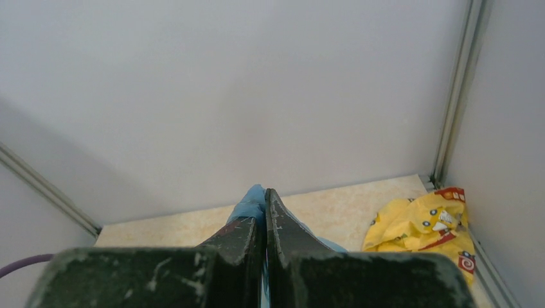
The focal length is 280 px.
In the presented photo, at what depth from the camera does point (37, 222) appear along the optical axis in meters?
0.84

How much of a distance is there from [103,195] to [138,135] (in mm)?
317

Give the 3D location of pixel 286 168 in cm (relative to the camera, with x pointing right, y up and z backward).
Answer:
(4.3, -3.8, -84.5)

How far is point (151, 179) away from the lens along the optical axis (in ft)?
2.85

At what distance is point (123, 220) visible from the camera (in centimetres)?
100.8

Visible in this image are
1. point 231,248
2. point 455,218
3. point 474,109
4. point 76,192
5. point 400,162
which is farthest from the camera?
point 76,192

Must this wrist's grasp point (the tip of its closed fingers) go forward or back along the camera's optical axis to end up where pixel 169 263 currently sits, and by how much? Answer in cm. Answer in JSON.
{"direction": "back", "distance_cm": 11.7}

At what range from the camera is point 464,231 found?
70.4cm

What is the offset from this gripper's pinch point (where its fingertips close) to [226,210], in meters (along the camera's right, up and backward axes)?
(-0.152, -0.163, -0.789)

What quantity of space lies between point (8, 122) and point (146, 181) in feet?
1.23

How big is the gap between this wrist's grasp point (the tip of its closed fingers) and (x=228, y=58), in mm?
536

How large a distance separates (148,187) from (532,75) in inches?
38.08

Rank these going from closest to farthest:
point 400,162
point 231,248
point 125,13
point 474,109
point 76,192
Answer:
1. point 231,248
2. point 125,13
3. point 474,109
4. point 400,162
5. point 76,192

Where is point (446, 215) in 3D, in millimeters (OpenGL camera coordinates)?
(438, -152, -695)

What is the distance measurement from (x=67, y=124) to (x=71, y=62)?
0.633 ft

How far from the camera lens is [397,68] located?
64.2cm

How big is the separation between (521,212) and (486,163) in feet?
0.40

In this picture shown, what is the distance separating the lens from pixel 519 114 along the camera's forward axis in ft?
1.64

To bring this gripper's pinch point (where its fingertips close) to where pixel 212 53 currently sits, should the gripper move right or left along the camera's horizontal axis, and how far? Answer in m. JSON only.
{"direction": "left", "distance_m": 0.129}

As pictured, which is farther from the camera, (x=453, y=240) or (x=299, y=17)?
(x=453, y=240)

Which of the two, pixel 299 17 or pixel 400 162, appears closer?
pixel 299 17

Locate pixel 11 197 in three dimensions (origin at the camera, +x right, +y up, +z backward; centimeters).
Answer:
(-74.1, -11.9, -77.8)

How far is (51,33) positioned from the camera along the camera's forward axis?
1.903ft

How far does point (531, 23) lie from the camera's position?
44.5 centimetres

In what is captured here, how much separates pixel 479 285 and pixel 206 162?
740 mm

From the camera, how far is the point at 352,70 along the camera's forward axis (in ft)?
2.10

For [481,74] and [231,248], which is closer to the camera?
[231,248]
